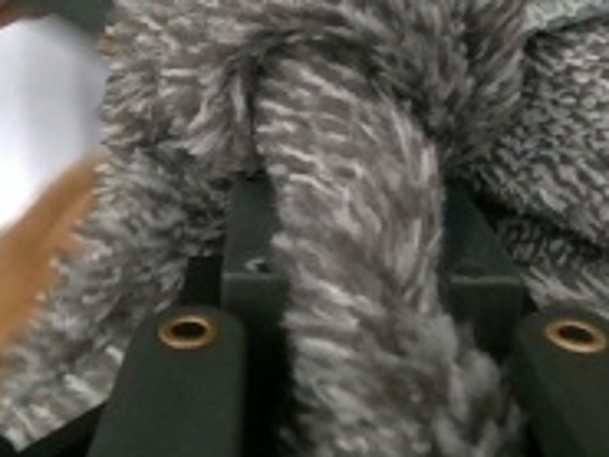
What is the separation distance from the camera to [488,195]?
10.5 centimetres

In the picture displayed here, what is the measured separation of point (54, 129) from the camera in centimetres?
27.7

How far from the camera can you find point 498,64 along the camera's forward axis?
0.300 feet

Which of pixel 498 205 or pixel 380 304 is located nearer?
pixel 380 304

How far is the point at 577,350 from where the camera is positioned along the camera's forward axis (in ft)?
0.235

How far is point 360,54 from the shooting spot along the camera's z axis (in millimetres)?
85

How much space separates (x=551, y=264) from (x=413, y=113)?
0.030 meters

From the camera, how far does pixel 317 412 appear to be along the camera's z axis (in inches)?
2.81

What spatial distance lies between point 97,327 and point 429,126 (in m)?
0.052

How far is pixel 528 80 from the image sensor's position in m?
0.104

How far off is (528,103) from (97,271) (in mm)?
66

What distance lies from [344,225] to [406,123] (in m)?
0.016

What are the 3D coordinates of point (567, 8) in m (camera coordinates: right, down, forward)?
(0.036, -0.031, 0.099)

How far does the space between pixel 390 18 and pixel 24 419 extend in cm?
6.7

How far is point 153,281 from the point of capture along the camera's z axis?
0.101 m

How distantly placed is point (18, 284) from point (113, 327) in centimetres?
7.4

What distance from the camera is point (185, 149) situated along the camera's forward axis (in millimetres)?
99

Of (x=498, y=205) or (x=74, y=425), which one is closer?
(x=74, y=425)

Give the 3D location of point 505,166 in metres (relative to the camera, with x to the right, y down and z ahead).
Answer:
(0.028, -0.009, 0.102)

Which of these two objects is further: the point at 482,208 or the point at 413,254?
the point at 482,208

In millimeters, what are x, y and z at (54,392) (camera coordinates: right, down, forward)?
(-32, 21, 92)
